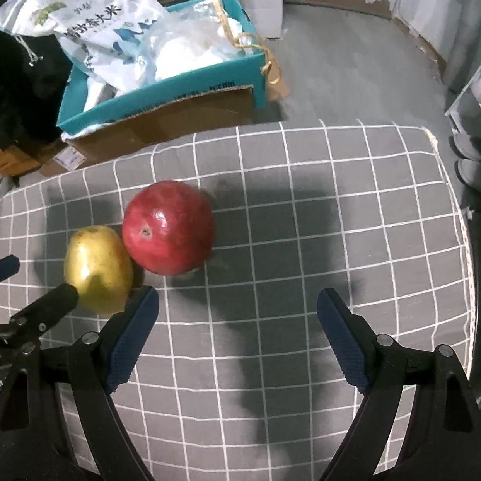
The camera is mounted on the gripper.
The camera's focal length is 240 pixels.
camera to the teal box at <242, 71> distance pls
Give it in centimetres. 29 centimeters
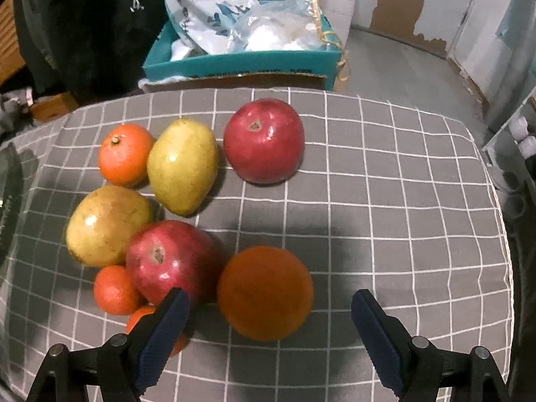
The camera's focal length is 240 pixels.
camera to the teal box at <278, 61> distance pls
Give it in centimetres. 33 centimeters
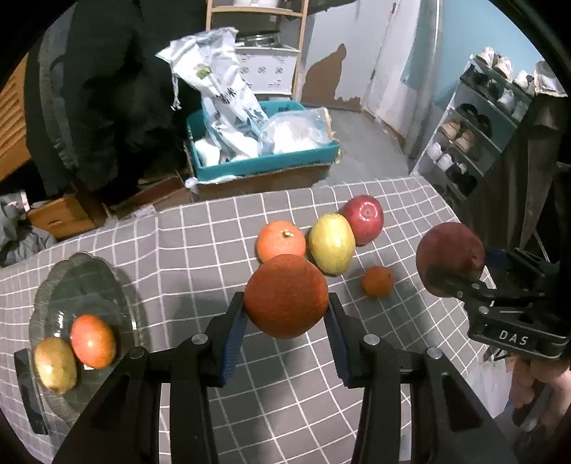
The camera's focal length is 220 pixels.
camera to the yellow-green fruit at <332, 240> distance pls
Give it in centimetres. 27 centimeters
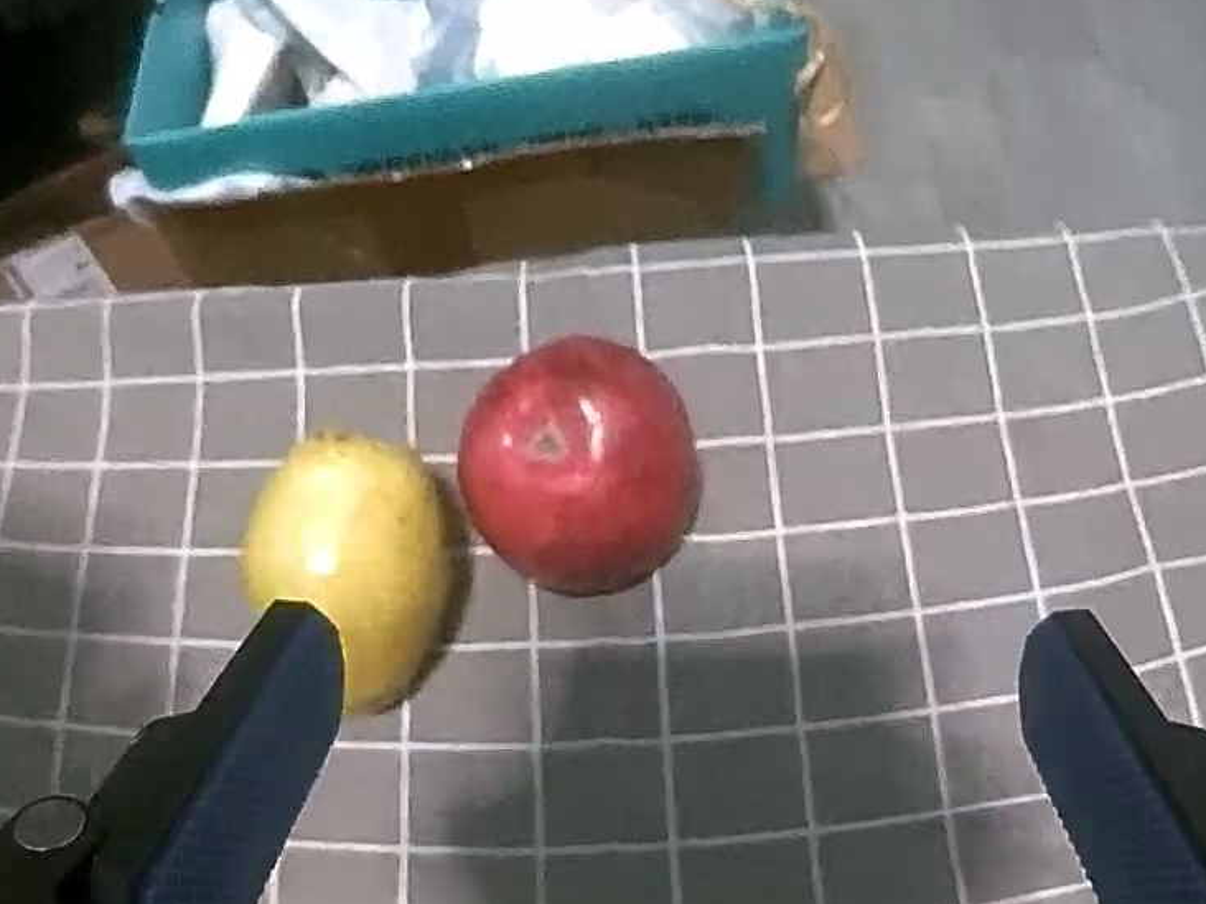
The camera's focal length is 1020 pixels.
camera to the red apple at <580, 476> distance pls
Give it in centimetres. 27 centimeters
